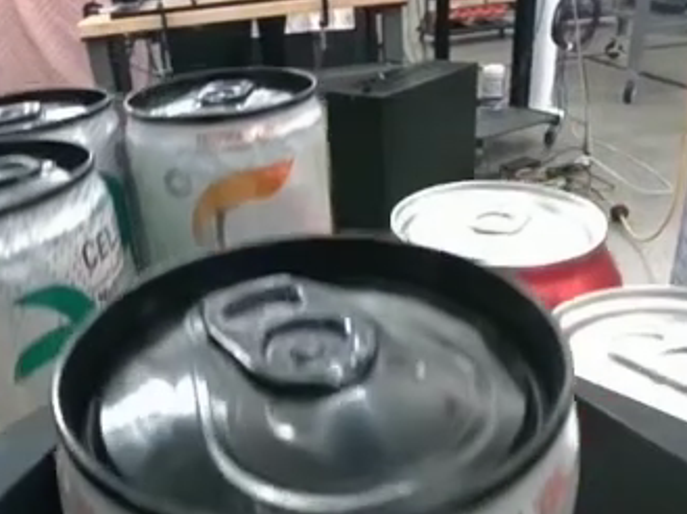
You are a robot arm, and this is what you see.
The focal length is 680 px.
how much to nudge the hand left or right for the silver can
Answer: Left 0.6 cm.
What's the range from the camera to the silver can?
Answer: Around 6.8 cm.
